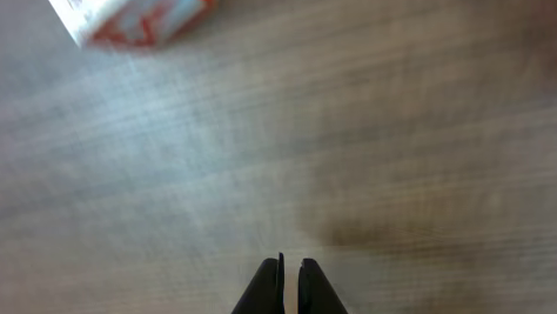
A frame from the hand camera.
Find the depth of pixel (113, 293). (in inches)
Looks like 5.4 inches.
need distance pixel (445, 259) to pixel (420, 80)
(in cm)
Roughly 4.8 centimeters in a straight line.
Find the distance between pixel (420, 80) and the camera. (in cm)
Around 9.6 centimeters.
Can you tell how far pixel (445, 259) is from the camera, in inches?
I'd estimate 4.0 inches.
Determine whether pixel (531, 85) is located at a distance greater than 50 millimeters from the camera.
yes
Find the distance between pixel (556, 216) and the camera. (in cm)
It's about 9.2 centimeters away.
